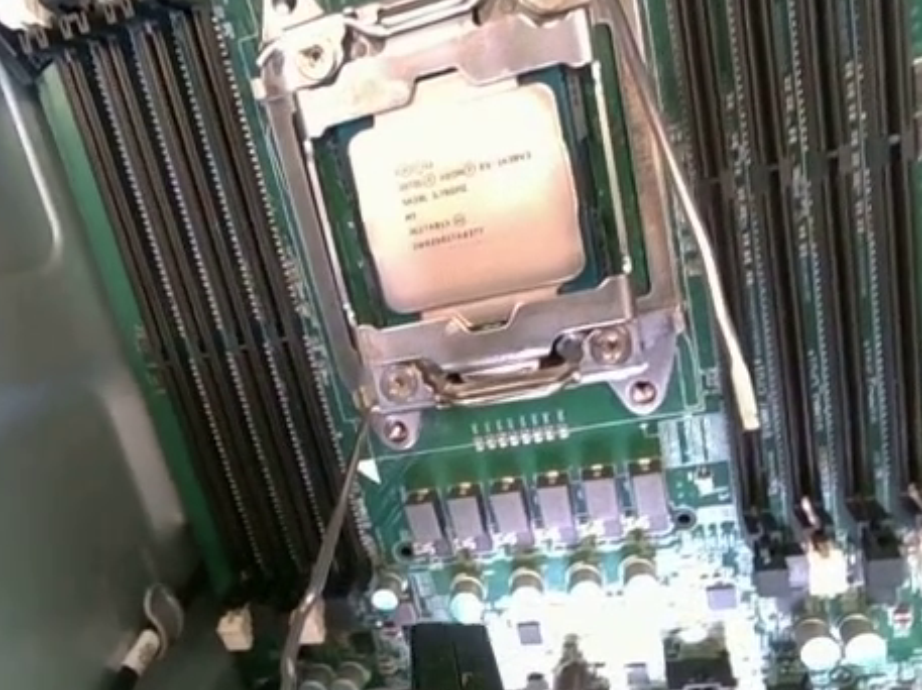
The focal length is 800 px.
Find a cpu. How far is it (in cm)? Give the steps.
Position in the image: (469, 190)
Edges: (359, 213), (571, 163)
Size in the image = √((571 - 359)² + (213 - 163)²) = 218 px
True size ≈ 4.3 cm
Distance from the camera = focal length · true size / size in the image = 800 · 4.3 / 218 = 15.8 cm
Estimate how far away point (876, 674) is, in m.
0.18
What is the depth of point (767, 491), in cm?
16.8
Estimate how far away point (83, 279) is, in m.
0.19
